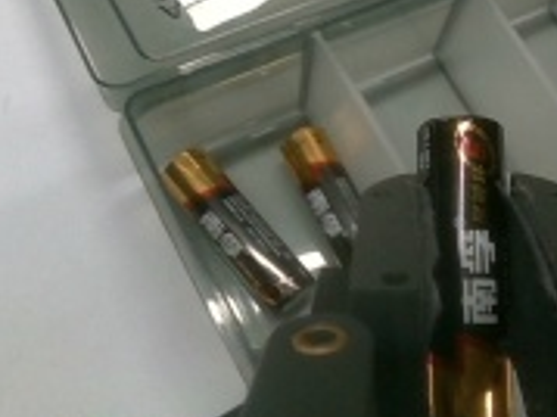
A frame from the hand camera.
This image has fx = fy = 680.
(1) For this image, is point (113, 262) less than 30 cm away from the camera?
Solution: yes
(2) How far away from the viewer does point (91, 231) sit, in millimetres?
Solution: 191 mm from the camera.
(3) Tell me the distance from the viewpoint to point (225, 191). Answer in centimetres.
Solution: Close to 17.9 cm.
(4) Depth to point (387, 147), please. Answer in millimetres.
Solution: Estimated at 157 mm.
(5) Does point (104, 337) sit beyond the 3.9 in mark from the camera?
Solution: yes
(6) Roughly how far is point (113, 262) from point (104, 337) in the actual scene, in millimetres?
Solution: 20 mm or so.
